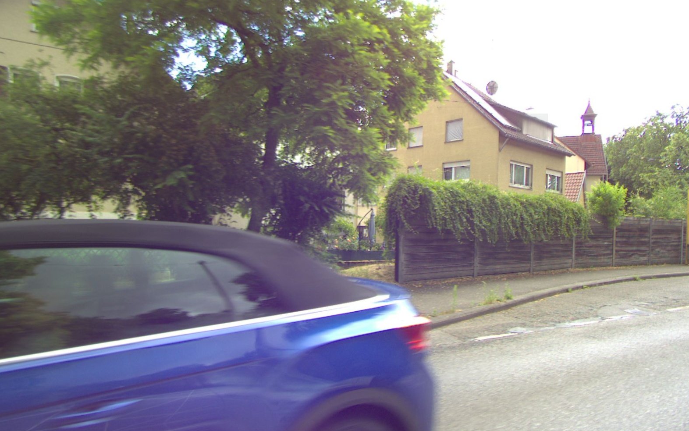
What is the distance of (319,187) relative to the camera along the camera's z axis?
9123 millimetres

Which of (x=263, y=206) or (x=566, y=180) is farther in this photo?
(x=566, y=180)

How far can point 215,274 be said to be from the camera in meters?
2.02

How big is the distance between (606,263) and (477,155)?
10.5m

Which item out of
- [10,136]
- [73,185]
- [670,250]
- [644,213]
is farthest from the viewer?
[670,250]

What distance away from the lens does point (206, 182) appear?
6768 millimetres

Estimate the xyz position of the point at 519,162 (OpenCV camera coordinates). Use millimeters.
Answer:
(11212, -3254, 28123)

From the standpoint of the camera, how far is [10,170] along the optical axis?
19.0 feet

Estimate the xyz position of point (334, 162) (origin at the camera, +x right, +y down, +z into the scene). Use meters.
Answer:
(-0.26, -1.25, 10.68)

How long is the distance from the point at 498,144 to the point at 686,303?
1656 centimetres

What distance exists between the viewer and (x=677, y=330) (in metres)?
6.94

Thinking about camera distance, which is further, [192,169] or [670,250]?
[670,250]

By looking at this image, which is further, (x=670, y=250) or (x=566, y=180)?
(x=566, y=180)

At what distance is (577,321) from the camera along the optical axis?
757 centimetres

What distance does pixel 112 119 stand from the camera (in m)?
6.31

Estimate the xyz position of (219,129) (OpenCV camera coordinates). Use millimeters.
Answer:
(-2117, -1389, 7283)

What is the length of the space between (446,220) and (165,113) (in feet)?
23.9

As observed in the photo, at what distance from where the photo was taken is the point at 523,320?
7.37 meters

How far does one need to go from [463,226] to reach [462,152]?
15.5m

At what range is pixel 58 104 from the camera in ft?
21.8

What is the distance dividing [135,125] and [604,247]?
713 inches

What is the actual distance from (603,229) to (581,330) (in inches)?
507

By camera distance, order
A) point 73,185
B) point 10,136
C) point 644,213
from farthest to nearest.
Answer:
point 644,213
point 73,185
point 10,136
